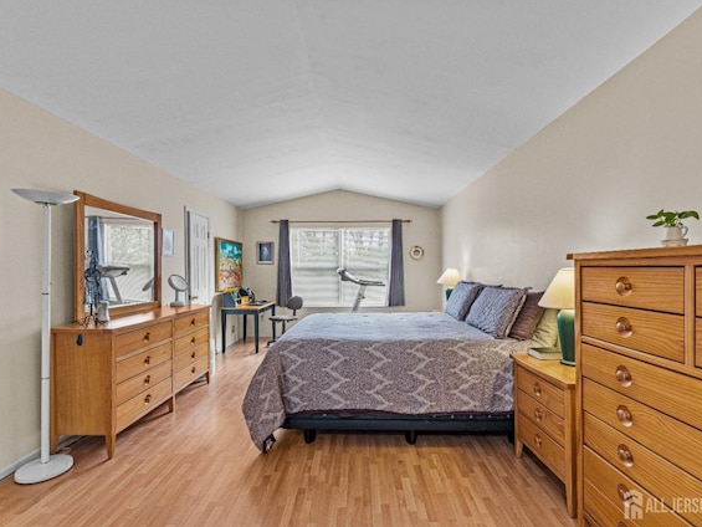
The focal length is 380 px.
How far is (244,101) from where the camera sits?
2.92 metres

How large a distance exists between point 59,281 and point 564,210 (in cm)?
357

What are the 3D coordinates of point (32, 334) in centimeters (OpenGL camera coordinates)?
(-201, -45, -243)

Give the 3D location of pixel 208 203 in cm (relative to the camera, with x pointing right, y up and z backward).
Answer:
(-193, 81, -514)

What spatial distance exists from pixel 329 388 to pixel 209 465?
856 millimetres

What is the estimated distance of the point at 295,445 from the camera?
2.59 meters

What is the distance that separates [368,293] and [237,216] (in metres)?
2.55

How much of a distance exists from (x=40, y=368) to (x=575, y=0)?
11.7 feet

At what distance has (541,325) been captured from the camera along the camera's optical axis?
2649 millimetres

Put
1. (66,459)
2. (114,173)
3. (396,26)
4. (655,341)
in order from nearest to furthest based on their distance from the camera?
(655,341), (396,26), (66,459), (114,173)

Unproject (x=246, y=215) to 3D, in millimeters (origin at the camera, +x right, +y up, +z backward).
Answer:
(-1790, 824, -6532)

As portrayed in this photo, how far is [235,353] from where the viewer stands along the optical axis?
531 cm

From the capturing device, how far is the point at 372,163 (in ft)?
15.3

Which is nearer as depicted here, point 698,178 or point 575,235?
point 698,178

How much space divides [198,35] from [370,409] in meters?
2.45

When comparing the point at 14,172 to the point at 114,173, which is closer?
the point at 14,172

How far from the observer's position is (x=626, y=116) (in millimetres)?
2036

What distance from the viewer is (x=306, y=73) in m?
2.70

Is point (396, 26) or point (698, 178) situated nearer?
point (698, 178)

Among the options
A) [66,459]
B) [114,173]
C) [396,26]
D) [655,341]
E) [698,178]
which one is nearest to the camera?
[655,341]

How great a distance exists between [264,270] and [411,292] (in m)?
2.55

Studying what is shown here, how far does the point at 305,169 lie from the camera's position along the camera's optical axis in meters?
5.00

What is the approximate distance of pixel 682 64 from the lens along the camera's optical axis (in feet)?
5.46
